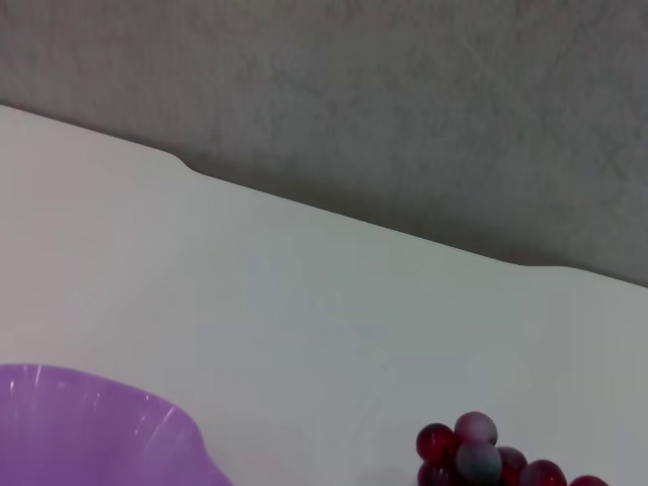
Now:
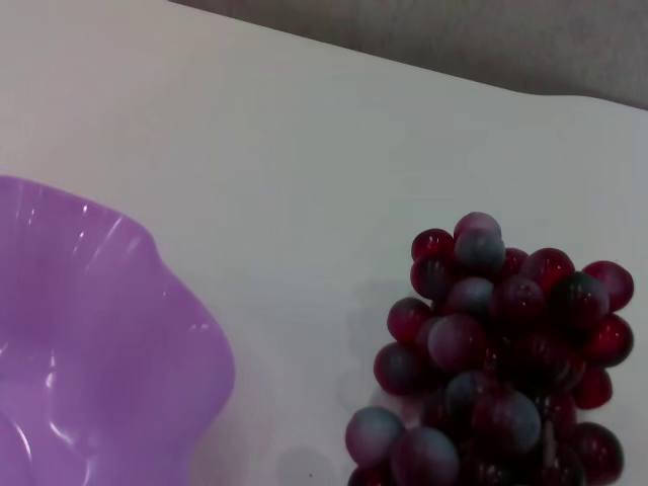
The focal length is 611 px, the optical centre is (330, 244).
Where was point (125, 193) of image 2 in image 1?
[163, 363]
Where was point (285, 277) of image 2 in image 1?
[306, 450]
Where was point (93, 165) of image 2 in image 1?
[135, 335]
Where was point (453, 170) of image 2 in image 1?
[453, 339]
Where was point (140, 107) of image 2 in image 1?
[176, 276]
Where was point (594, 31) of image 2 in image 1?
[574, 213]
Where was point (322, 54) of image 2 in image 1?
[335, 222]
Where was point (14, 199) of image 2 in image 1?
[83, 390]
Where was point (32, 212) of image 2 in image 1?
[98, 401]
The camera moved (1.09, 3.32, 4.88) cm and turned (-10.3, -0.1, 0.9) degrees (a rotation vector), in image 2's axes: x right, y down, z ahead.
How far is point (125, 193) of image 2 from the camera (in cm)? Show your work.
In image 1: (163, 363)
Lens distortion: small
With the camera's turn undone = (163, 363) rotated by (10.3, 0.1, -0.9) degrees = (168, 254)
Parallax in y = 254 - 193 = 61 px
Pixels from centre = 254 - 244 = 10 px
Depth = (focal length · move down - pixels from centre · move ahead) / parallax = (611 · 3.32 - 10 · 4.88) / 61 = (2028.52 - 48.8) / 61 = 1979.72 / 61 = 32.5 cm
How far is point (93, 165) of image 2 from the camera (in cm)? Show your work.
In image 1: (135, 335)
Lens distortion: small
With the camera's turn undone = (135, 335) rotated by (10.3, 0.1, -0.9) degrees = (139, 227)
Parallax in y = 227 - 165 = 62 px
Pixels from centre = 227 - 244 = -17 px
Depth = (focal length · move down - pixels from centre · move ahead) / parallax = (611 · 3.32 - (-17) · 4.88) / 62 = (2028.52 - (-82.96)) / 62 = 2111.48 / 62 = 34.1 cm
